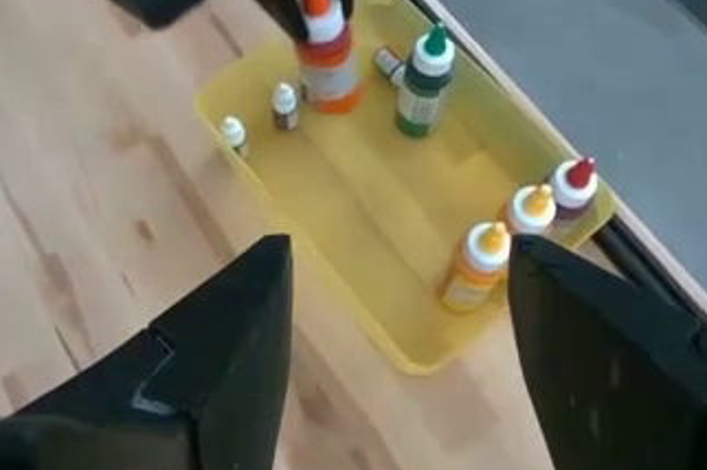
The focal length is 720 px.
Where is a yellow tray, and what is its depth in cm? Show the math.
Pixel: (378, 192)
Edge pixels: (307, 238), (500, 88)
Apparent span = sqrt((500 - 307)^2 + (238 - 88)^2) = 244 px
Physical span: about 19.0 cm
Depth = focal length * physical span / apparent span = 720 * 19.0 / 244 = 56.1 cm
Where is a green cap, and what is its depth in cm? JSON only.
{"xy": [435, 45], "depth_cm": 49.2}
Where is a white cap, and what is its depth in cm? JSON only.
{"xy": [286, 97], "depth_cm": 54.4}
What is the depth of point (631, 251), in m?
0.521
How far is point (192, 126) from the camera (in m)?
0.572
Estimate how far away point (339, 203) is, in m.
0.546
